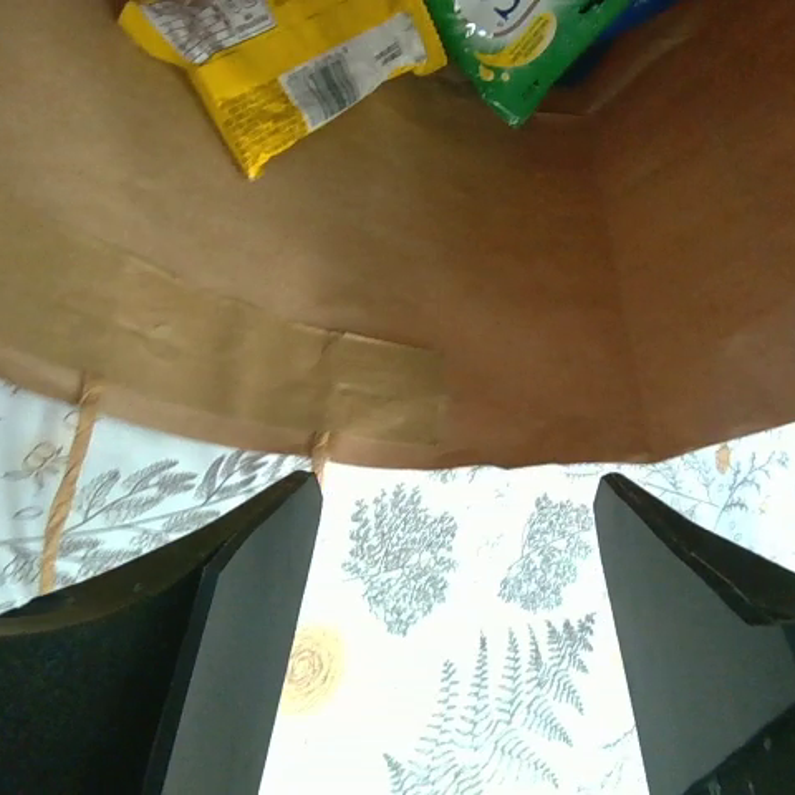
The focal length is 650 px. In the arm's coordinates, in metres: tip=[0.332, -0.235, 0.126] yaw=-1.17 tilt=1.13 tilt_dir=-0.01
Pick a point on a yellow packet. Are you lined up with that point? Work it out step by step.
Yellow packet: pixel (277, 67)
Going straight down, the gripper lands at: (253, 481)
Gap right in the image ≈ -0.008 m (measured parallel to the ground, though from here the point appears right of the landing spot)
Gap up in the image ≈ 0.145 m
Image right, in the arm's axes = (cos(yaw), sin(yaw)) = (cos(-1.17), sin(-1.17)) = (0.390, -0.921)
Image up, in the arm's axes = (-sin(yaw), cos(yaw)) = (0.921, 0.390)
Move = gap right × image right + gap up × image up = -0.008 × (0.390, -0.921) + 0.145 × (0.921, 0.390) = (0.130, 0.064) m
Goal = tip + move = (0.332, -0.235) + (0.130, 0.064) = (0.462, -0.171) m
Length of the move = √(0.130² + 0.064²) = 0.145 m
Lined up (within 0.02 m)? 0.145 ≥ 0.02, so no
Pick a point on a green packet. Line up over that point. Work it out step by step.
Green packet: pixel (512, 45)
Going straight down, the gripper lands at: (253, 481)
Gap right in the image ≈ 0.090 m
Gap up in the image ≈ 0.189 m
Image right, in the arm's axes = (cos(yaw), sin(yaw)) = (cos(-1.17), sin(-1.17)) = (0.390, -0.921)
Image up, in the arm's axes = (-sin(yaw), cos(yaw)) = (0.921, 0.390)
Move = gap right × image right + gap up × image up = 0.090 × (0.390, -0.921) + 0.189 × (0.921, 0.390) = (0.209, -0.009) m
Goal = tip + move = (0.332, -0.235) + (0.209, -0.009) = (0.541, -0.244) m
Length of the move = √(0.209² + (-0.009)²) = 0.209 m
Already lined up (within 0.02 m)? 0.209 ≥ 0.02, so no
